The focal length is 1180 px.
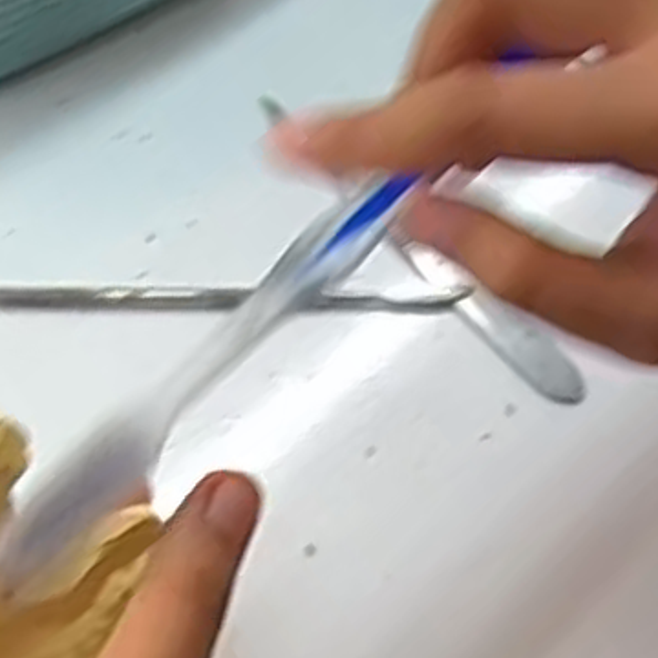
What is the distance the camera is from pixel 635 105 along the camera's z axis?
0.200 metres

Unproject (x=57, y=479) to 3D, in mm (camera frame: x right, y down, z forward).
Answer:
(-48, 27, 208)

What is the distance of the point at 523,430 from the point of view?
1.051ft

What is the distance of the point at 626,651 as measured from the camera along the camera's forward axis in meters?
0.296

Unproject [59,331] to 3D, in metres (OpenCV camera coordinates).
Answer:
(-0.077, 0.001, 0.337)

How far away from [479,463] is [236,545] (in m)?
0.116

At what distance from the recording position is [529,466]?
31.7 cm

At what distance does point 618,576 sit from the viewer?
30.5cm

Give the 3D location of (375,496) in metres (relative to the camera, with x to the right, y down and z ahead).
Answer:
(0.012, 0.045, 0.311)

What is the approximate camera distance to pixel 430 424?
32.1 cm

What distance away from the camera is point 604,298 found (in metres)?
0.220

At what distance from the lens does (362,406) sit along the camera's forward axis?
32.2 centimetres

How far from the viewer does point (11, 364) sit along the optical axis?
0.332 m

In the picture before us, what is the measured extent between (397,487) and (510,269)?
0.108 m

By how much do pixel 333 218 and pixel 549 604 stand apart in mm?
133
